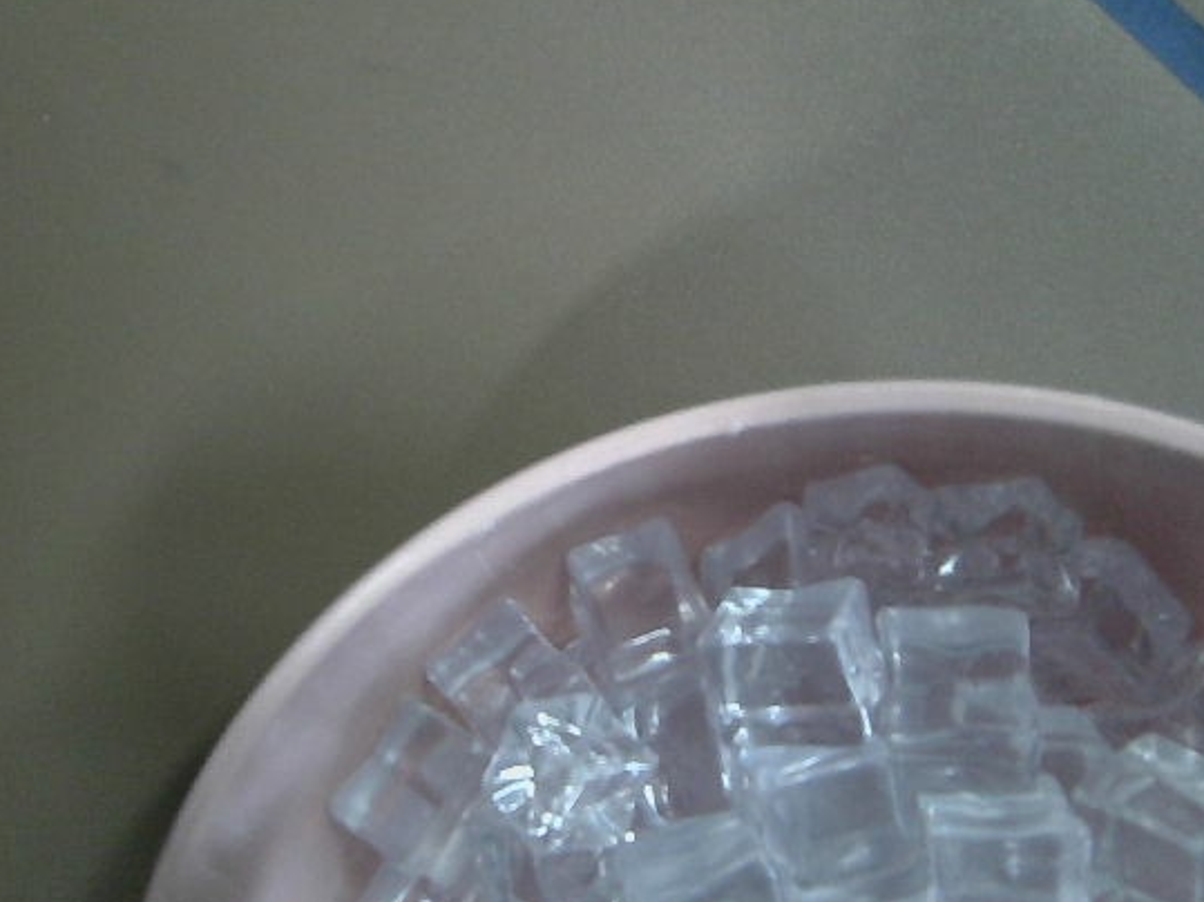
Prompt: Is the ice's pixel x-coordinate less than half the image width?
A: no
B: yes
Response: A: no

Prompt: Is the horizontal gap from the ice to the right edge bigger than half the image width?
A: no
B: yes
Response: A: no

